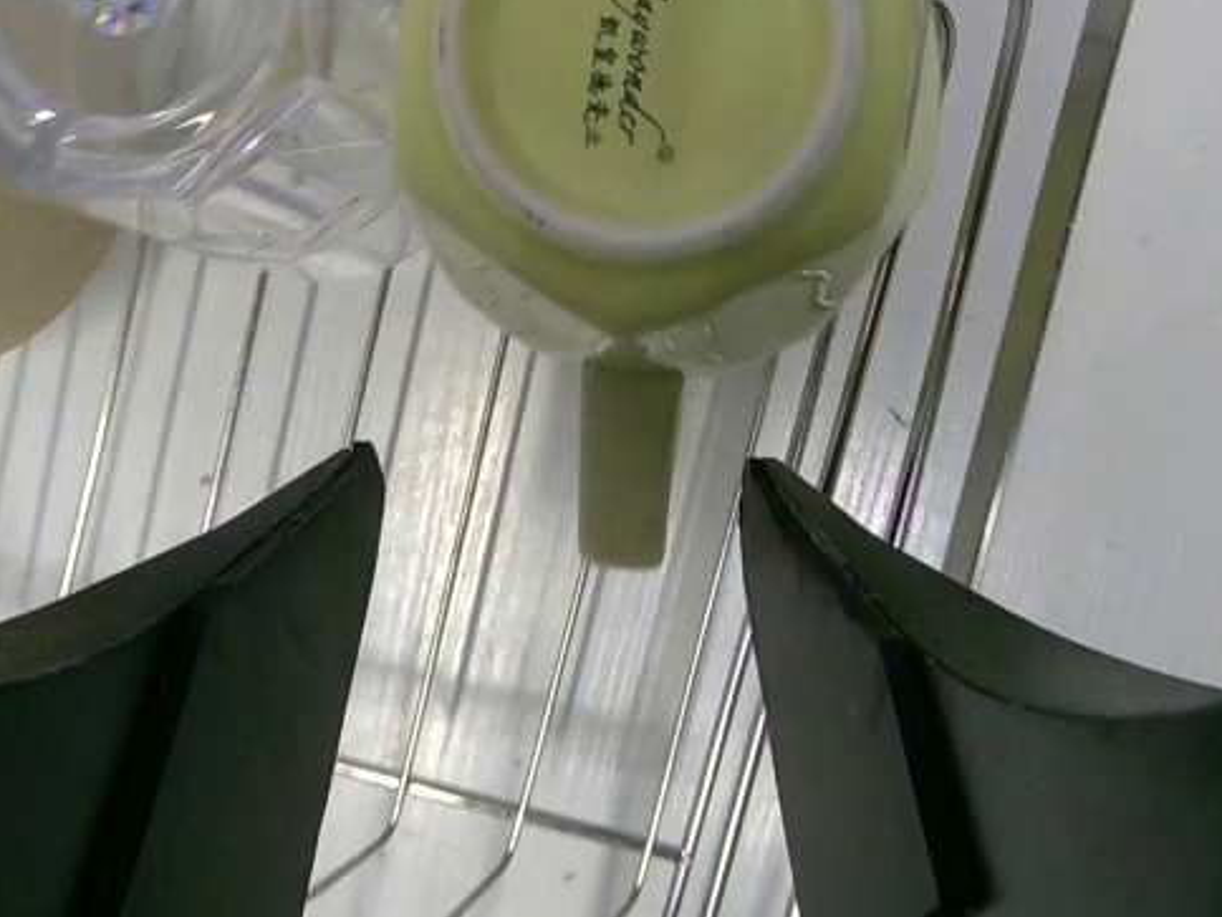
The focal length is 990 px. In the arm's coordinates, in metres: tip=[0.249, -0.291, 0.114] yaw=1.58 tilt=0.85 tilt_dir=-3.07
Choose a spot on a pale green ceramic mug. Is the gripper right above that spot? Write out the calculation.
Pale green ceramic mug: pixel (665, 112)
Spot straight below the gripper: (559, 473)
Gap right in the picture ≈ 0.015 m
Gap up in the picture ≈ 0.046 m
Picture right, in the arm's axes = (cos(yaw), sin(yaw)) = (cos(1.58), sin(1.58)) = (-0.009, 1.000)
Picture up, in the arm's axes = (-sin(yaw), cos(yaw)) = (-1.000, -0.009)
Move = gap right × picture right + gap up × picture up = 0.015 × (-0.009, 1.000) + 0.046 × (-1.000, -0.009) = (-0.046, 0.015) m
Target = tip + move = (0.249, -0.291) + (-0.046, 0.015) = (0.203, -0.276) m
Distance to move = √((-0.046)² + 0.015²) = 0.048 m
Lined up (within 0.02 m)? 0.048 ≥ 0.02, so no
